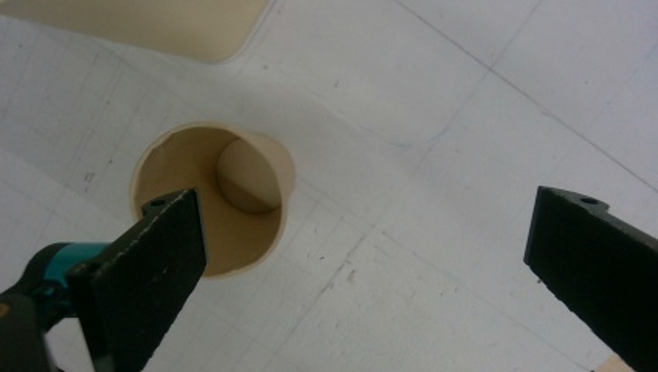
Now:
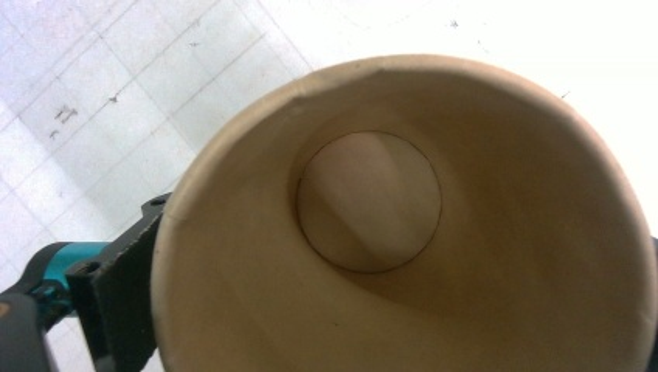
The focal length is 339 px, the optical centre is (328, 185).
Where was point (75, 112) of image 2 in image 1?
[93, 174]
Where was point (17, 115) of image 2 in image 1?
[66, 185]
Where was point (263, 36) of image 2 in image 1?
[172, 105]
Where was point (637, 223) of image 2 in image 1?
[260, 154]
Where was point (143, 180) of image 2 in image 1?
hidden
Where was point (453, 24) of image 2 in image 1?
[264, 67]
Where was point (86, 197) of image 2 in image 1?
[113, 217]
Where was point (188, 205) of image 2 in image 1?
[133, 190]
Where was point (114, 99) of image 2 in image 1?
[110, 162]
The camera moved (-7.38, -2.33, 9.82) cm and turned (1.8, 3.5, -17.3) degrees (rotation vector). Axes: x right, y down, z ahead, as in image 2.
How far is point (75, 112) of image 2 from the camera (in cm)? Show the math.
In image 1: (93, 174)
Lens distortion: small
Corrected for the turn = (93, 174) rotated by (-1.8, -3.5, 17.3) degrees = (75, 109)
Disparity in y = 109 − 112 = -3 px, too small to triangulate
Estimated depth ≈ 12.7 cm
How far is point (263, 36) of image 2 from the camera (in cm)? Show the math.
In image 1: (172, 105)
Lens distortion: small
Corrected for the turn = (172, 105) rotated by (-1.8, -3.5, 17.3) degrees = (178, 67)
Disparity in x = 178 − 263 = -85 px
Pixels from centre = 178 − 328 = -150 px
Depth = (focal length × move right − pixels from centre × move ahead) ÷ disparity = (339 × (-7.38) − (-150) × 9.82) ÷ (-85) = (-2501.82 − (-1473)) ÷ (-85) = -1028.82 ÷ (-85) = 12.1 cm
